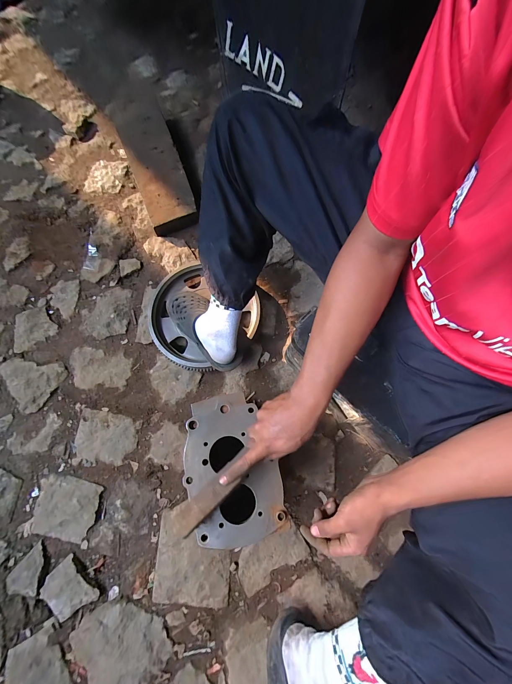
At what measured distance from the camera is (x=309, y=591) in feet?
2.051

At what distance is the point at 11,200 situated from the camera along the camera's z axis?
36.04 inches

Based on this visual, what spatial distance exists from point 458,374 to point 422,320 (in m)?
0.096

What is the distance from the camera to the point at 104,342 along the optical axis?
0.804 m

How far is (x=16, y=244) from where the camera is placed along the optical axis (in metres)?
0.891

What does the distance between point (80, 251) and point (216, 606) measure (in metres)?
1.058

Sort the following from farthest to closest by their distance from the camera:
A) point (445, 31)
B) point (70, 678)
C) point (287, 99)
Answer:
1. point (70, 678)
2. point (287, 99)
3. point (445, 31)

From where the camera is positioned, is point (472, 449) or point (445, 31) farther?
point (472, 449)

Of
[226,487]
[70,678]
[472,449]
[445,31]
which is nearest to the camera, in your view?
[445,31]

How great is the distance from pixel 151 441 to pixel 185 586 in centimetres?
33.9

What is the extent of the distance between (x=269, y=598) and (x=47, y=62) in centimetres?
186.3

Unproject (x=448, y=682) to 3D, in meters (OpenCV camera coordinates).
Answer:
(0.272, 0.479, 0.383)

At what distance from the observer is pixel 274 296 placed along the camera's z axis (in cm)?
82.7

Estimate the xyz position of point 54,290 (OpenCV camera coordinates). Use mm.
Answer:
(-628, -160, 846)

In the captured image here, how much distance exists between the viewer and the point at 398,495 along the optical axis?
0.367 metres

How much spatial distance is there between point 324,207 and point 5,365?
95.2cm

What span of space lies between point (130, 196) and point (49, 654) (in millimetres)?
1232

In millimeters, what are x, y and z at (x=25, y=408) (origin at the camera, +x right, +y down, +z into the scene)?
(-642, 185, 756)

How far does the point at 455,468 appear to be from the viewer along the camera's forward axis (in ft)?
1.125

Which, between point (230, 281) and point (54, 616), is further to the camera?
point (54, 616)

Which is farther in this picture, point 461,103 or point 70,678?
point 70,678

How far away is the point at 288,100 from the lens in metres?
0.504

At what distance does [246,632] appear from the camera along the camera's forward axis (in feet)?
2.052
